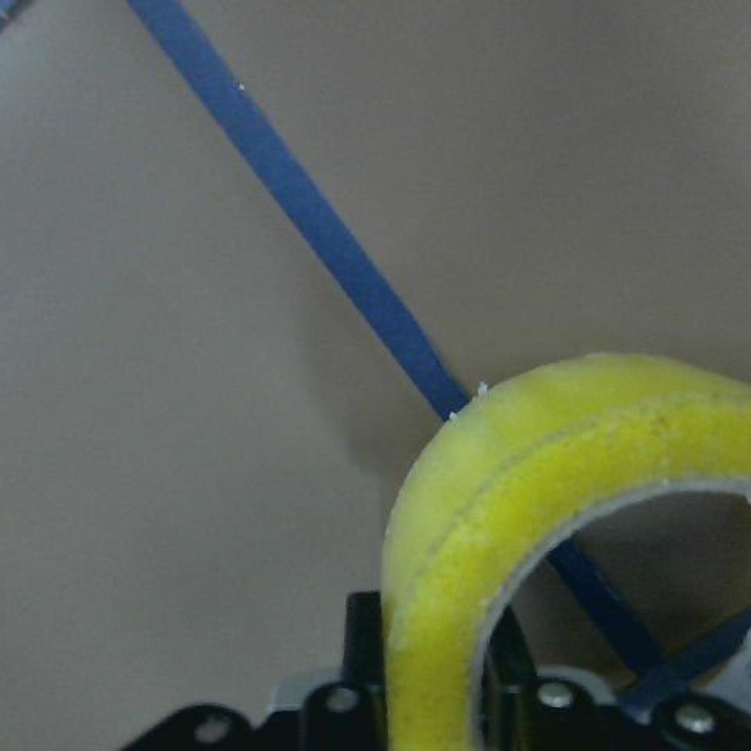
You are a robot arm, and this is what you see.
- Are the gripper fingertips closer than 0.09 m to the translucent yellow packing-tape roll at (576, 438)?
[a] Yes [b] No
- a
